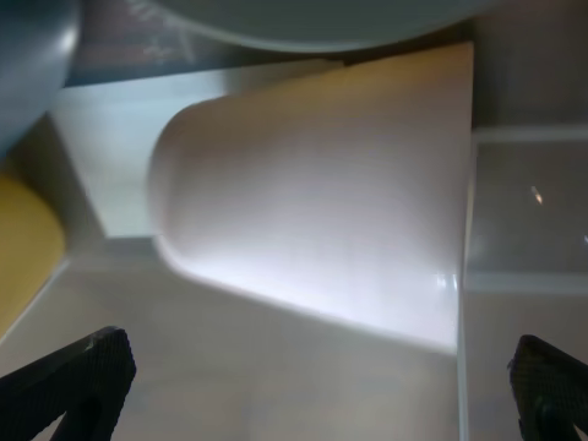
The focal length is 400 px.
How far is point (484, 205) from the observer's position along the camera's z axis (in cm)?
15.0

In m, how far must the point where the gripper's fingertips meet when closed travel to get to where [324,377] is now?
0.157

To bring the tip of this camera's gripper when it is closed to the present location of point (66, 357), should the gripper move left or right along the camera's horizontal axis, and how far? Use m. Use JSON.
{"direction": "left", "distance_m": 0.048}

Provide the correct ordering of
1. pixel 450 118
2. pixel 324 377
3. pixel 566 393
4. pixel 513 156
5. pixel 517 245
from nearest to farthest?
pixel 566 393 → pixel 450 118 → pixel 513 156 → pixel 517 245 → pixel 324 377

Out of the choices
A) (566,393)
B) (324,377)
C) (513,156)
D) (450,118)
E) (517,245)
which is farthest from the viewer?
(324,377)

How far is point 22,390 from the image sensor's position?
0.066 meters

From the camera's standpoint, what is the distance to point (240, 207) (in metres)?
0.122

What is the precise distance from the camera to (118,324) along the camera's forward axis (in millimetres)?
251

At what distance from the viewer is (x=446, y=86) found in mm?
111

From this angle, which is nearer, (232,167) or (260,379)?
(232,167)

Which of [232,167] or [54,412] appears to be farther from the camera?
[232,167]

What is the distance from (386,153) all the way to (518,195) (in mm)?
68

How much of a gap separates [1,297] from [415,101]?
6.57 inches

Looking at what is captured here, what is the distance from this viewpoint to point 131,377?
101 mm

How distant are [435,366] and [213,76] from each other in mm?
181

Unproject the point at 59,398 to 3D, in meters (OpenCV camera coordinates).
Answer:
(-0.042, 0.032, 0.074)

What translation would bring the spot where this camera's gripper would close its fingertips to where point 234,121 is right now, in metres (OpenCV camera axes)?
(-0.023, -0.065, 0.029)

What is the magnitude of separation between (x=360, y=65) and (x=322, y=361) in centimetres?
16.8

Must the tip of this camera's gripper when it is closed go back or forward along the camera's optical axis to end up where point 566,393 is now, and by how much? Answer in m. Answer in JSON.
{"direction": "back", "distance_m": 0.023}

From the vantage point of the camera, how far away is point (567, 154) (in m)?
0.132

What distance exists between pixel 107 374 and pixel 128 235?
121 millimetres

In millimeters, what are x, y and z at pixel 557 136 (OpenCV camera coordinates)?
(90, -29, 130)

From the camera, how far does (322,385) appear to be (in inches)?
9.58

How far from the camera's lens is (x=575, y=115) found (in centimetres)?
12.5

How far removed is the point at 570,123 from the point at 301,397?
214 mm

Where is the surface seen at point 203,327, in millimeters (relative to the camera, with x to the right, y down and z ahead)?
(-52, 63, 235)
